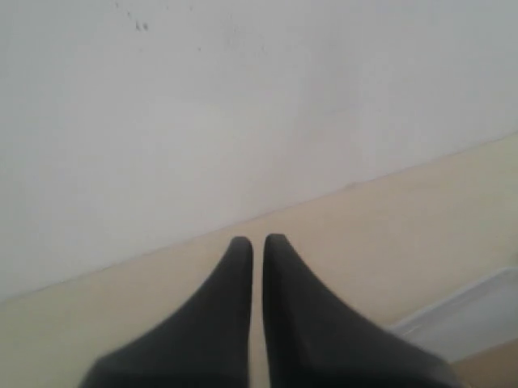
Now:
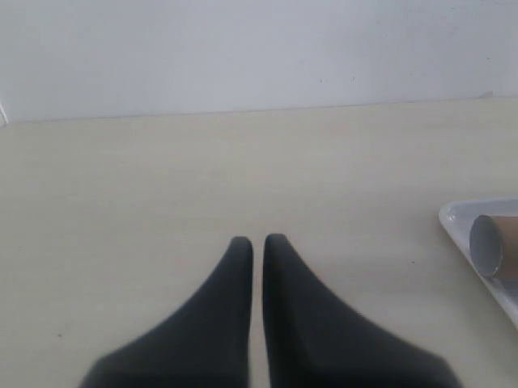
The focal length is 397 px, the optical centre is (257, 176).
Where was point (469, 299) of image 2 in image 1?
out of view
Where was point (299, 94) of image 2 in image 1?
[181, 229]
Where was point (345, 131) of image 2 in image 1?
hidden
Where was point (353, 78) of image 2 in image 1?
[230, 202]
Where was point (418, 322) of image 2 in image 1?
out of view
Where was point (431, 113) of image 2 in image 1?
[309, 220]
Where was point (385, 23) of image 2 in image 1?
[246, 150]
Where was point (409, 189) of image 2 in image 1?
hidden
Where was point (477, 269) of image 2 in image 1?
out of view
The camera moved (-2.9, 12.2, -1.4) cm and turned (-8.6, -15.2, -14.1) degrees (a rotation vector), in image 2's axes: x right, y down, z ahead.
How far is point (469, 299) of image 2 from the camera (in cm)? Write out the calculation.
Match in image 1: out of view, so can't triangulate
Depth by eye ≈ 33.1 cm
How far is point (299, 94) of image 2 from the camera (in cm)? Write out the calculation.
Match in image 1: (181, 229)
Lens distortion: small
With the camera's turn undone = (181, 229) rotated by (8.6, 15.2, 14.1) degrees = (283, 162)
Disparity in y = 162 - 94 = 68 px
Pixels from centre = 162 - 176 = -14 px
Depth = (focal length · move down - pixels from centre · move ahead) / disparity = (397 · 12.2 - (-14) · (-1.4)) / 68 = (4843.4 - 19.6) / 68 = 4823.8 / 68 = 70.9 cm
